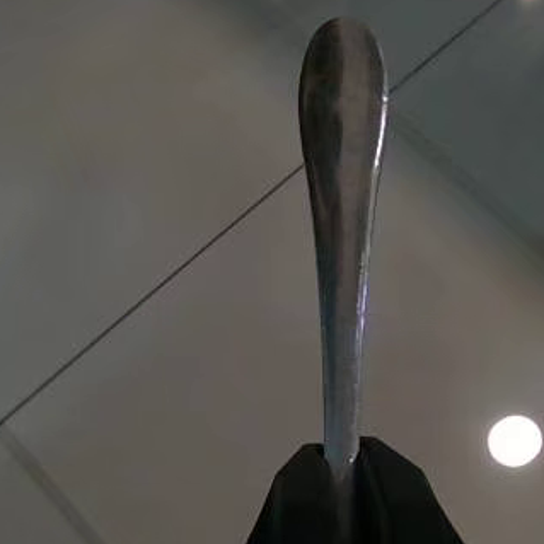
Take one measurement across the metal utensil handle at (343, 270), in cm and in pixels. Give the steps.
Actual span ≈ 6.9 cm
Edge pixels: (343, 19), (343, 476)
Span in the image = 476 − 19 = 457 px
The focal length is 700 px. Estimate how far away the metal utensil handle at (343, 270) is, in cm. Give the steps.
Distance = focal length × actual span ÷ span in the image = 700 × 6.9 ÷ 457 = 10.6 cm
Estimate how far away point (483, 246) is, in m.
0.86
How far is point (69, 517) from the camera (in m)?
0.75
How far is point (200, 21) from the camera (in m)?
0.90
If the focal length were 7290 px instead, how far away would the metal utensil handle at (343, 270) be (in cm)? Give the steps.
Distance = focal length × actual span ÷ span in the image = 7290 × 6.9 ÷ 457 = 110.1 cm
